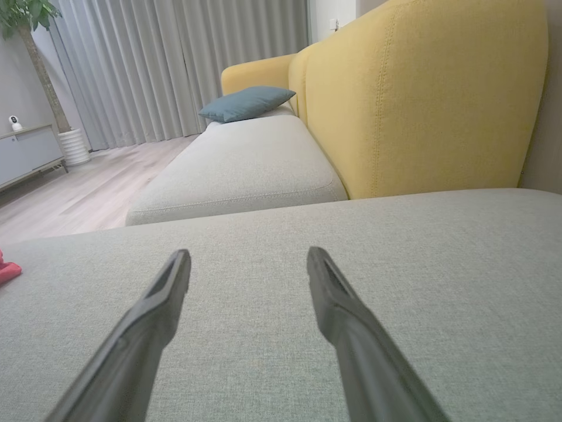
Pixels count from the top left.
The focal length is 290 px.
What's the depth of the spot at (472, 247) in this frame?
approx. 13.1 in
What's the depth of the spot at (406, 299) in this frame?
approx. 10.6 in
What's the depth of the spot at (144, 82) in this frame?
approx. 137.3 in
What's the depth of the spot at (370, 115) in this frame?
approx. 22.8 in
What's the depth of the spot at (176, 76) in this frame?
approx. 137.8 in
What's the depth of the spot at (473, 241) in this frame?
approx. 13.6 in
